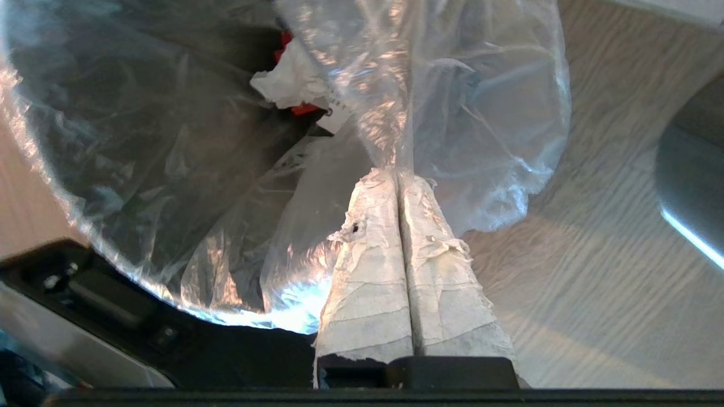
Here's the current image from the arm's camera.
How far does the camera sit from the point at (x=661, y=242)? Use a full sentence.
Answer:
The distance from the camera to the point at (x=661, y=242) is 38.9 cm.
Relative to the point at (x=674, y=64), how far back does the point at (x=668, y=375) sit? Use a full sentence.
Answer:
The distance from the camera to the point at (x=668, y=375) exceeds that to the point at (x=674, y=64) by 12.0 cm.
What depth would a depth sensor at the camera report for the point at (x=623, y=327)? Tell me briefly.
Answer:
The point at (x=623, y=327) is at a depth of 44.2 cm.
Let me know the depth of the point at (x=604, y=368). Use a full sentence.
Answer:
The image puts the point at (x=604, y=368) at a depth of 47.4 cm.
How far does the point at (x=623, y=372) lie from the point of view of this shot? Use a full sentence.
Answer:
The estimated depth of the point at (x=623, y=372) from the camera is 46.8 cm.
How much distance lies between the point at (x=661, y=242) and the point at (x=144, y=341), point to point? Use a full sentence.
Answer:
The Euclidean distance from the point at (x=661, y=242) to the point at (x=144, y=341) measures 55.5 cm.
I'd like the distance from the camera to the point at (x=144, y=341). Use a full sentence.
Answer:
The point at (x=144, y=341) appears at a camera distance of 37.2 cm.
